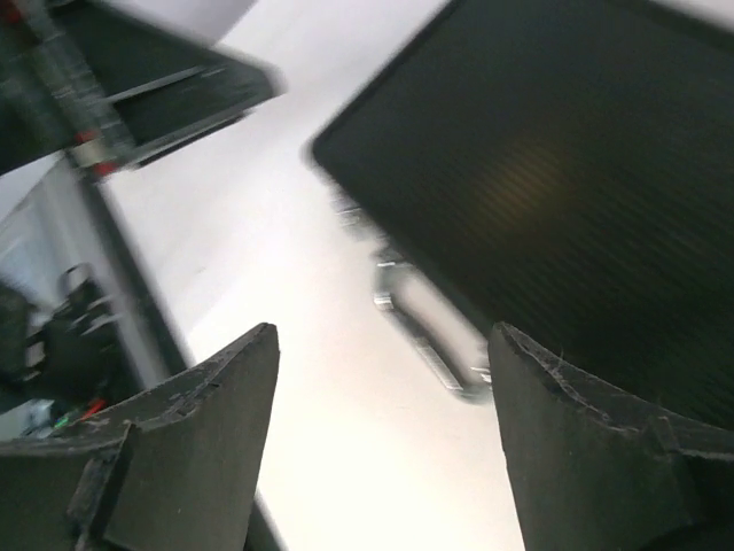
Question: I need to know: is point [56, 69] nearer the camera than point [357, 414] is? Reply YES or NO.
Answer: YES.

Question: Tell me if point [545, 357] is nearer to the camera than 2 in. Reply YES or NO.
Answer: NO.

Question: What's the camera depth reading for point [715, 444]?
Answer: 2.4 in.

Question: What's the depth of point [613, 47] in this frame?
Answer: 10.7 in.

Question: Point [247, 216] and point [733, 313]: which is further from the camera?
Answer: Point [247, 216].

